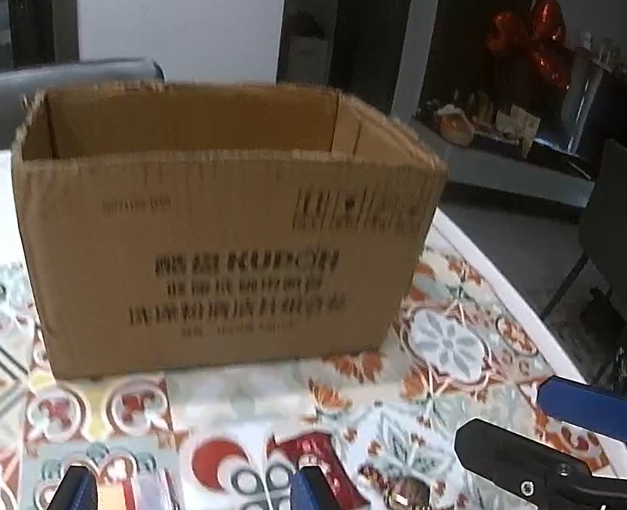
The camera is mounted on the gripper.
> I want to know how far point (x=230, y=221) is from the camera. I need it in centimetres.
About 22.8 cm from the camera.
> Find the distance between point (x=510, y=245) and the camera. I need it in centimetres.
It's 233.8 cm away.
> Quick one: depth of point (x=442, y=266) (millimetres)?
That's 472 mm.
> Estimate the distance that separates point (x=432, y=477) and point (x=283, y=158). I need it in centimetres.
The distance is about 20.4 cm.
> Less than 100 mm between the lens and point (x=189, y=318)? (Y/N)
N
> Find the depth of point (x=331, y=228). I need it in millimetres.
I'd say 253 mm.
